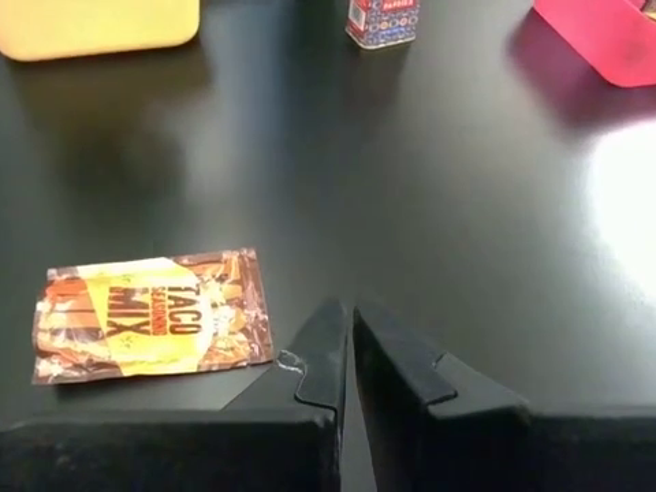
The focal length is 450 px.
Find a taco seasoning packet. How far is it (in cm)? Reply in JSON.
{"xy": [160, 315], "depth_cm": 25.6}
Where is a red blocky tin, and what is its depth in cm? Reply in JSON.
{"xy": [381, 33], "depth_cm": 44.0}
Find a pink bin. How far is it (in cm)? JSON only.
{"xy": [640, 52], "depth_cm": 40.9}
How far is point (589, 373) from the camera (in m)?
0.26
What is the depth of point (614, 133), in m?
0.40
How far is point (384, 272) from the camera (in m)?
0.29
